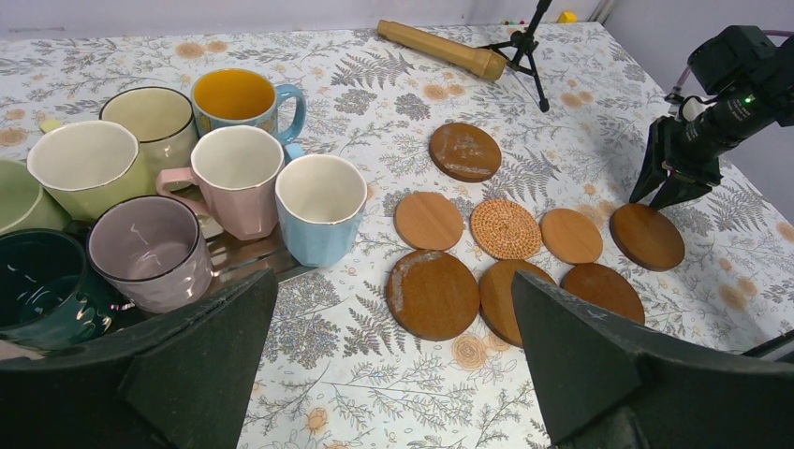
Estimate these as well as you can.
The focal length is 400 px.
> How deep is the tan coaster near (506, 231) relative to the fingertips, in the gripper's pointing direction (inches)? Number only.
10.2
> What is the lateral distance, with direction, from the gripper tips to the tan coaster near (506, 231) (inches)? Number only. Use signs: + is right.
+5.7
